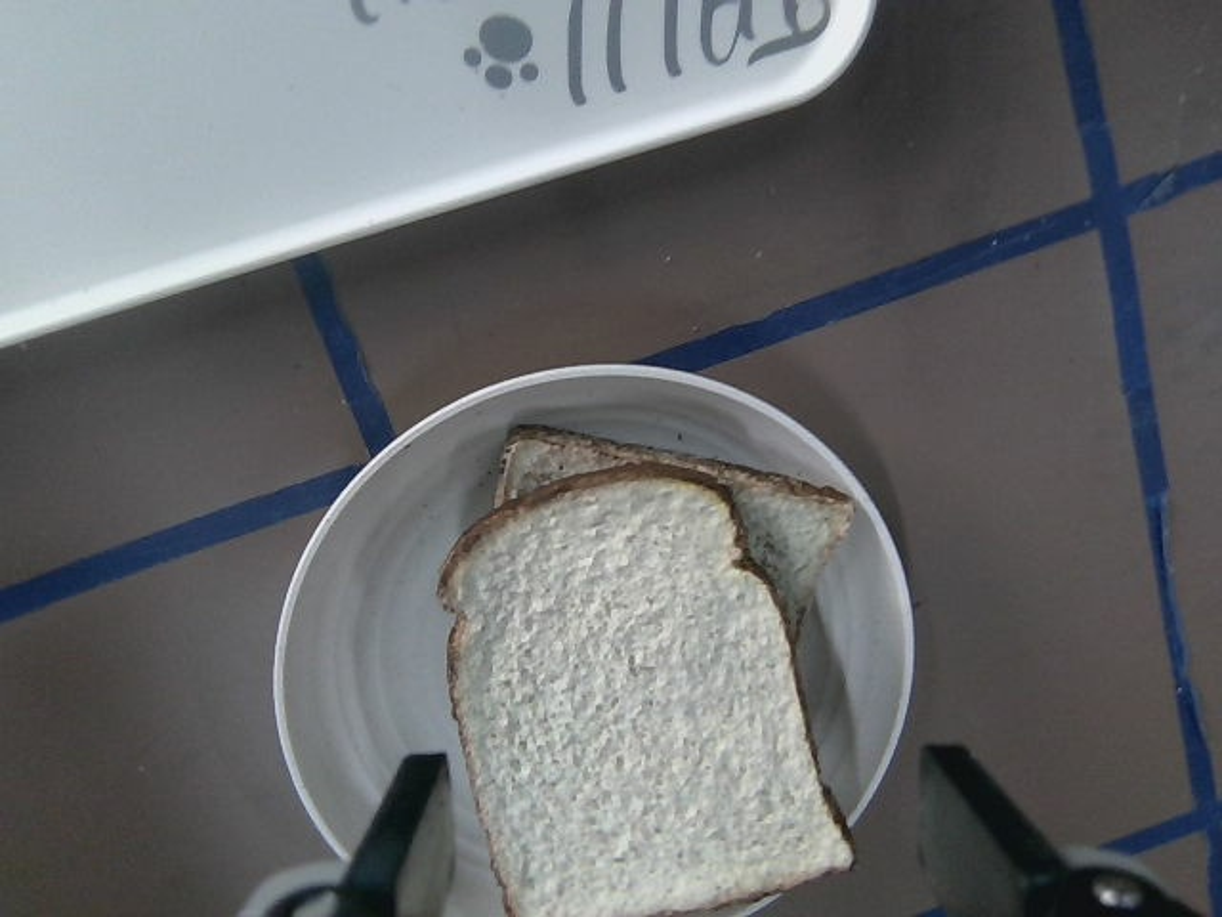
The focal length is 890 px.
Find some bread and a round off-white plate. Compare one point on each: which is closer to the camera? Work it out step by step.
Bread: pixel (634, 730), depth ≈ 25.9 cm
Round off-white plate: pixel (363, 698), depth ≈ 28.7 cm
Compare the depths: 25.9 < 28.7
Answer: bread
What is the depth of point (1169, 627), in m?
0.32
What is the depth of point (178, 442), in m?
0.27
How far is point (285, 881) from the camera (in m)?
0.30
